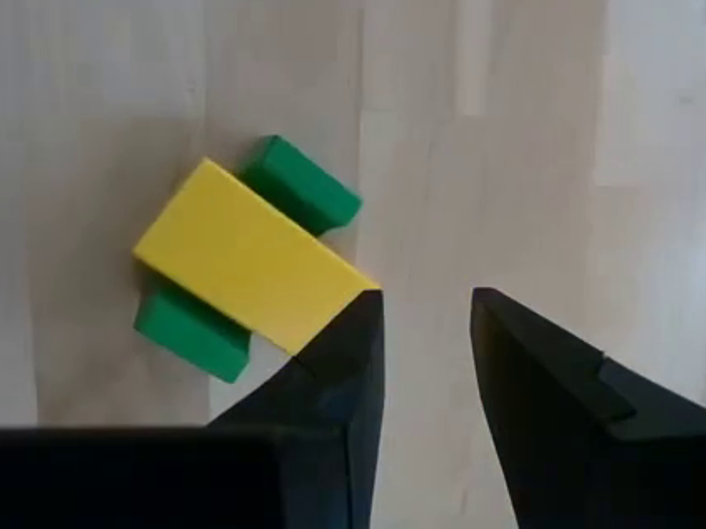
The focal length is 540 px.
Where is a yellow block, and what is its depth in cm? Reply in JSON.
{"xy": [224, 244], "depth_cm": 13.6}
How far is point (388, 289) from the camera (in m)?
0.186
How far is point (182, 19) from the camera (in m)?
0.154
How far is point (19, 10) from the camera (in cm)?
14.0
